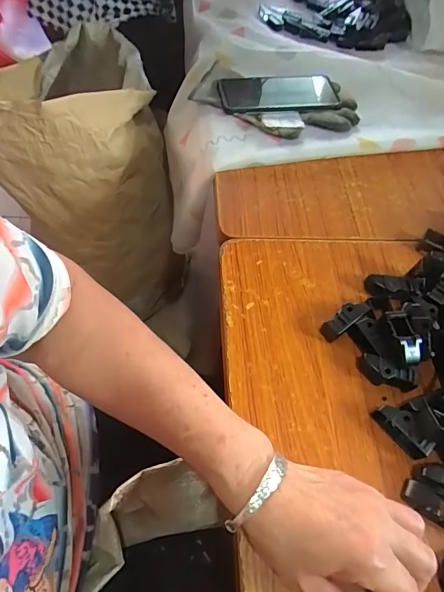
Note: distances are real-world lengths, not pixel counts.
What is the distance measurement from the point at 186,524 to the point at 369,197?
0.426 m

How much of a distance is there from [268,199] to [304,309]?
0.483ft

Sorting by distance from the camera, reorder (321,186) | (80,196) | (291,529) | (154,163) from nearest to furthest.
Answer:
(291,529)
(321,186)
(80,196)
(154,163)

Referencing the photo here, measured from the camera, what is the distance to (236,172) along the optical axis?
486mm

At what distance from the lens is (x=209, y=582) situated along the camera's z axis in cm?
45.0

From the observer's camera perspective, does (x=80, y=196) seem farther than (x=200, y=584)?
Yes

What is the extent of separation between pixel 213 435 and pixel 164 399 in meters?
0.044

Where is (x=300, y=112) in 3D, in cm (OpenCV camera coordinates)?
(10.5, -24.4, 53.0)

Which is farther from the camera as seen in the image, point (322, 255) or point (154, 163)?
point (154, 163)

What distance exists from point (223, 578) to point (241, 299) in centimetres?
32.0

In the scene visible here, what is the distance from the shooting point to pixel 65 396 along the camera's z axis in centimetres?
42.0

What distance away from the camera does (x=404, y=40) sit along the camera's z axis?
0.678m

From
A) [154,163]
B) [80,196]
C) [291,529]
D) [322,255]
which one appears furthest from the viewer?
[154,163]

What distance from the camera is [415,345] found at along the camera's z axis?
0.353 metres

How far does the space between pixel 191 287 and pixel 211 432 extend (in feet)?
2.718

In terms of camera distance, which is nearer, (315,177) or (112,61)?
(315,177)

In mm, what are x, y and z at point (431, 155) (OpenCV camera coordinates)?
(278, -186, 529)

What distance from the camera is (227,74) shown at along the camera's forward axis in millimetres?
564

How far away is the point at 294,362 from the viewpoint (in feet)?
1.222

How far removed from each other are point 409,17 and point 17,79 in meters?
0.700

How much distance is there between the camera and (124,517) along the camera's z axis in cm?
40.6

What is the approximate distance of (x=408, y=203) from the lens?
0.485 m

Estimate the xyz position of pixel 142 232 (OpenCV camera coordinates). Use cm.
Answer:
(-14.4, -11.5, 72.5)
